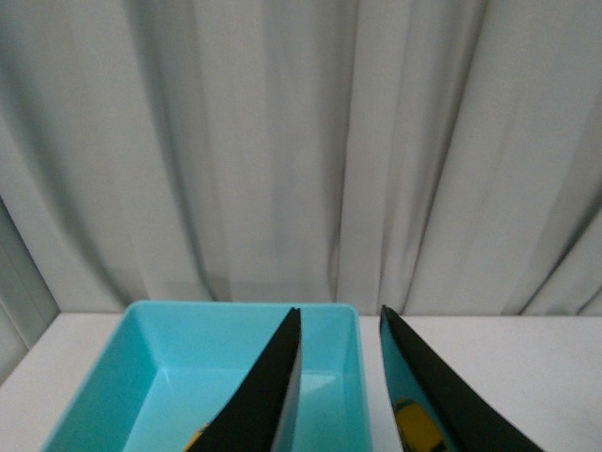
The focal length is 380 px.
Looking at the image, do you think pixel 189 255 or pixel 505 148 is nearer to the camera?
pixel 505 148

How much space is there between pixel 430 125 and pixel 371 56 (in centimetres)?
9.4

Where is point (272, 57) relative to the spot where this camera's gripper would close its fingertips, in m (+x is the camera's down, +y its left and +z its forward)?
(-0.173, 0.034, 0.224)

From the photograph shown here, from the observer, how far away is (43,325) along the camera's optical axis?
504 mm

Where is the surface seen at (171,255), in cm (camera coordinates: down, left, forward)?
(2.8, 15.0, 43.7)

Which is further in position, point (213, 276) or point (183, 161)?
point (213, 276)

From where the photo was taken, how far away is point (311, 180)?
39.1 centimetres

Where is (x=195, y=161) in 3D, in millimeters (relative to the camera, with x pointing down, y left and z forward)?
(-73, 110, 393)

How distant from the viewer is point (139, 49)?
1.061ft

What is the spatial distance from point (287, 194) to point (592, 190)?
33.4 centimetres

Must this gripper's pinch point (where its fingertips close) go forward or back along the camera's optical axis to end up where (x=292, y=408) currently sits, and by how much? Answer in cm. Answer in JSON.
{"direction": "back", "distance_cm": 2.1}

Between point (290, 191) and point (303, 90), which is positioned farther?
point (290, 191)

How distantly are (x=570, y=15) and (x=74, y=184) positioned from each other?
0.495 metres

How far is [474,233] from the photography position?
417 millimetres

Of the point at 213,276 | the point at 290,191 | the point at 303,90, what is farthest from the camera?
the point at 213,276

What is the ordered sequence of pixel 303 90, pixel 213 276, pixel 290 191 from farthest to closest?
1. pixel 213 276
2. pixel 290 191
3. pixel 303 90

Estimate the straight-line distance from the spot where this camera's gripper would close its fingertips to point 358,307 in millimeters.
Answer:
405

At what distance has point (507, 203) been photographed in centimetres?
39.5

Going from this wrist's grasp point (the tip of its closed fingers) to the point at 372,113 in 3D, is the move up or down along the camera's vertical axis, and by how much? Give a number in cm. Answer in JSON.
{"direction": "up", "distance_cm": 12.9}

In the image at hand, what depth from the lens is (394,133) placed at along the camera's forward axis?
0.355 m

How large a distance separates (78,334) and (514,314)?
602 millimetres

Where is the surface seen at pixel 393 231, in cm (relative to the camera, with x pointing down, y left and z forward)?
(0.0, -10.4, 42.1)

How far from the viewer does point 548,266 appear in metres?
0.470

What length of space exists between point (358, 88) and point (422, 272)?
0.777 ft

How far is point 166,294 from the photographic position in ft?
1.565

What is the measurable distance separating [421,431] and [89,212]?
452 millimetres

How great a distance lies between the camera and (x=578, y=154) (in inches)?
15.01
